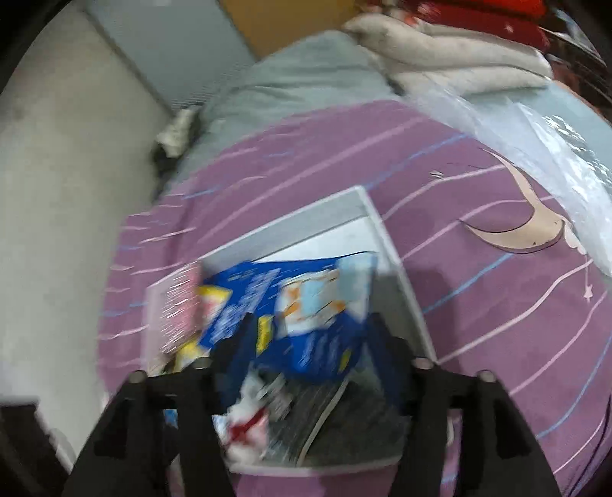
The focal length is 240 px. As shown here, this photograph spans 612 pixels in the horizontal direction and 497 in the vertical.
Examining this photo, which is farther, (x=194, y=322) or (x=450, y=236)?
(x=194, y=322)

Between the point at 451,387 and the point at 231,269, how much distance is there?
21.2 cm

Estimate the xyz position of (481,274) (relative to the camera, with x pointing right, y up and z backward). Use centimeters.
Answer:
(12.1, -1.3, -13.5)

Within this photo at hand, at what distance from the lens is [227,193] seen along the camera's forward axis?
26.6cm

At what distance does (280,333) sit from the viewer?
14.1 centimetres

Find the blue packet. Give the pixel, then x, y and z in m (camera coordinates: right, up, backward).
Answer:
(306,306), at (-0.003, -0.032, -0.151)

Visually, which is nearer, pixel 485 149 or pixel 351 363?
pixel 351 363

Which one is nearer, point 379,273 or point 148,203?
point 379,273

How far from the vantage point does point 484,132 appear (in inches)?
7.46

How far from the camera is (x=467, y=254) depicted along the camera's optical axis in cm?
14.2

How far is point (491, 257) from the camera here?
0.440 feet

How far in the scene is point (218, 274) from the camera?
0.757 feet

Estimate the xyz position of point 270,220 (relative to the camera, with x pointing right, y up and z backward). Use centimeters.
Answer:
(-3.9, 3.4, -22.1)

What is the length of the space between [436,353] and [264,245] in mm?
170

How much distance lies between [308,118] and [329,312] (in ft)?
1.009

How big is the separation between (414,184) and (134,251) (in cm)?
42.7

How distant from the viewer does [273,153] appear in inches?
11.03

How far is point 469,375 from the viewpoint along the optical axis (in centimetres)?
11.2
